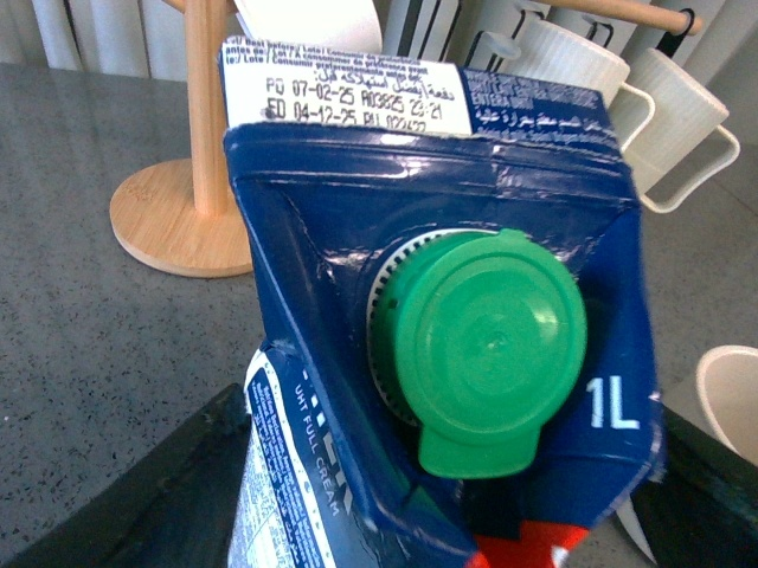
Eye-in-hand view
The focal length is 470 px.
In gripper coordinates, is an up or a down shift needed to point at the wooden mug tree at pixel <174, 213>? Down.
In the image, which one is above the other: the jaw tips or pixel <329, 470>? The jaw tips.
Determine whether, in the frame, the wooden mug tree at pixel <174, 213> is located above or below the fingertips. Above.
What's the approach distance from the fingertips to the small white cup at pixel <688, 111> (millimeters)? Roughly 258 mm.
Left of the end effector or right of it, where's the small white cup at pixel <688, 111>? Right.
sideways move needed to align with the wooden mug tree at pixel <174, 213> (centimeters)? Left by 14.6 cm.
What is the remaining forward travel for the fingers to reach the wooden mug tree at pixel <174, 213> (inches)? Roughly 8.8 in.
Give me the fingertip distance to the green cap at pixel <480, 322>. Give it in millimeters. Roughly 44 mm.
